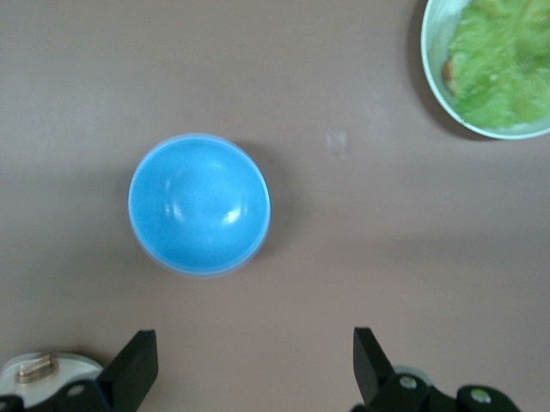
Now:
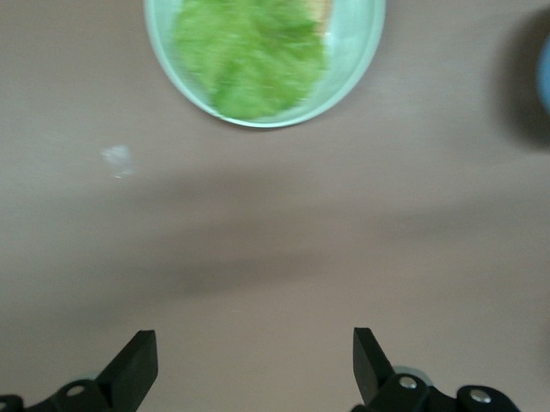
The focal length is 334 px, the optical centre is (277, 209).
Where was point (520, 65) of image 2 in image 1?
out of view
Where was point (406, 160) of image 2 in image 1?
out of view
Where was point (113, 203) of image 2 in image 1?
[322, 184]
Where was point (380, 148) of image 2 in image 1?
out of view
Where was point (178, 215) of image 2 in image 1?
[380, 205]
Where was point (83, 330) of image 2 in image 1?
[254, 301]
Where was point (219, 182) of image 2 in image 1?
[426, 180]
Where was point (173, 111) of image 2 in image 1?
[403, 108]
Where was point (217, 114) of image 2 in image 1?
[458, 118]
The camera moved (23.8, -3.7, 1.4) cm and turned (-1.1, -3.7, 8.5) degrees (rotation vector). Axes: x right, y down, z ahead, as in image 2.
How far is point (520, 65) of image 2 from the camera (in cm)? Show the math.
Match in image 1: out of view, so can't triangulate
Estimated depth ≈ 30.3 cm
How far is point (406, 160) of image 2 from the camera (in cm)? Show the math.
Match in image 1: out of view, so can't triangulate
Estimated depth ≈ 32.6 cm
